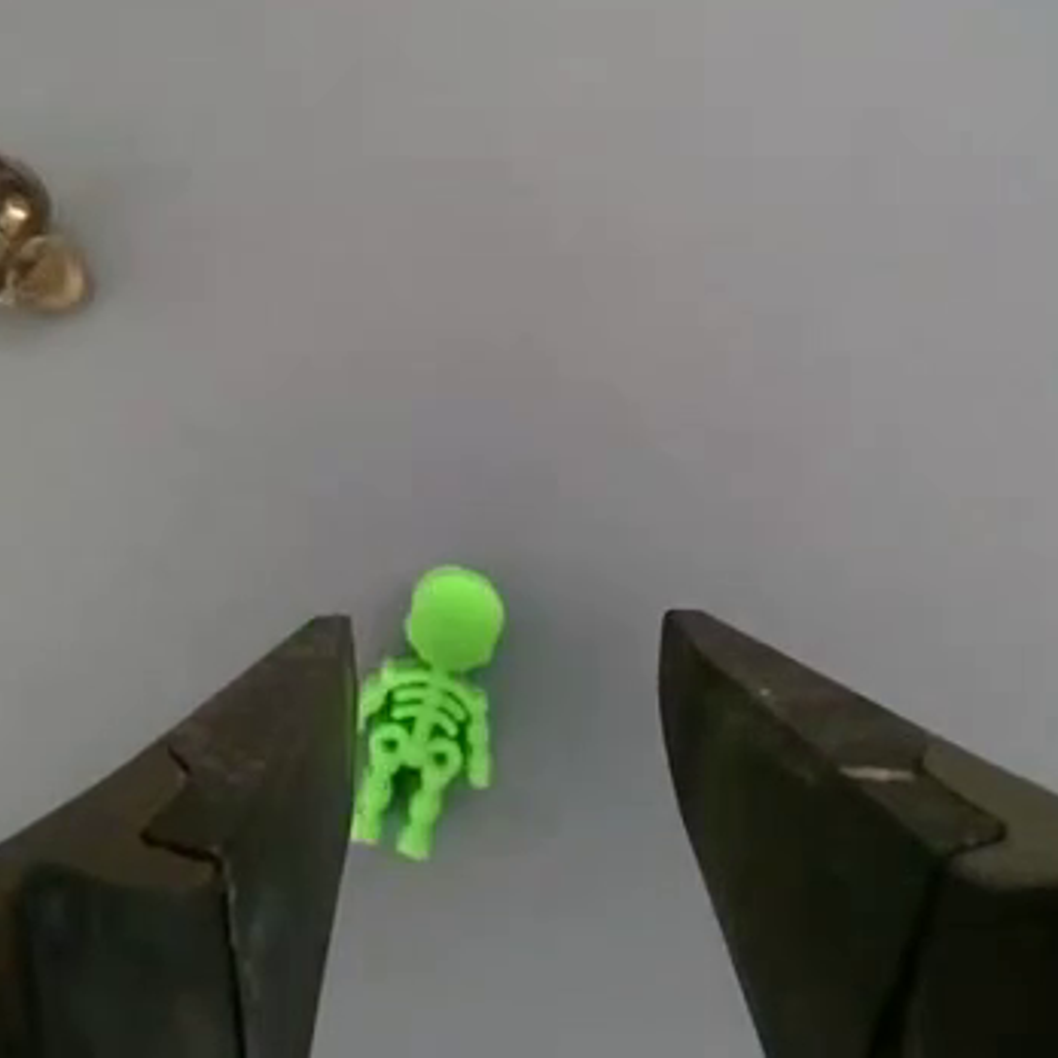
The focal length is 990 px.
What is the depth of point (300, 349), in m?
0.128
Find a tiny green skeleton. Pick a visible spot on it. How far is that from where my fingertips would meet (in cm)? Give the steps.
Where the fingertips would meet: at (506, 671), depth ≈ 10.9 cm
Tiny green skeleton: at (422, 705), depth ≈ 11.9 cm
Ahead = object depth - fingertip depth = 11.9 - 10.9 = 1.0 cm
Right of the fingertips ≈ -0.9 cm
Down from the fingertips ≈ 0.6 cm
Distance = √(ahead² + right² + down²) = √(1.0² + (-0.9)² + 0.6²) = 1.5 cm
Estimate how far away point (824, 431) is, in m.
0.130
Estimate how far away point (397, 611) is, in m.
0.128
